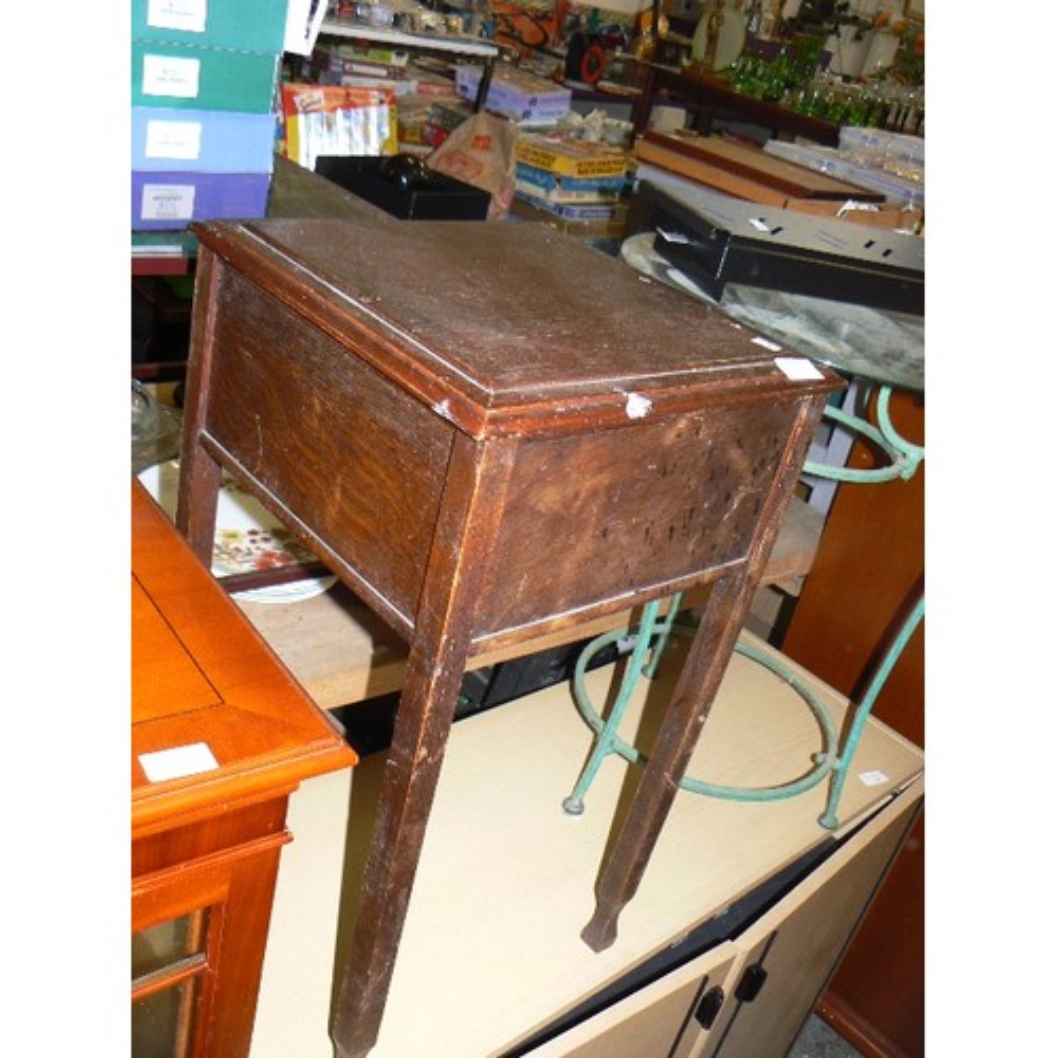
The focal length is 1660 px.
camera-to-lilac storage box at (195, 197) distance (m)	2.03
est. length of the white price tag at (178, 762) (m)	0.05
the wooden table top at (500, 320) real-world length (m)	0.52
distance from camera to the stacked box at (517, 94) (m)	3.25
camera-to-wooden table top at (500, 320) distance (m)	1.33
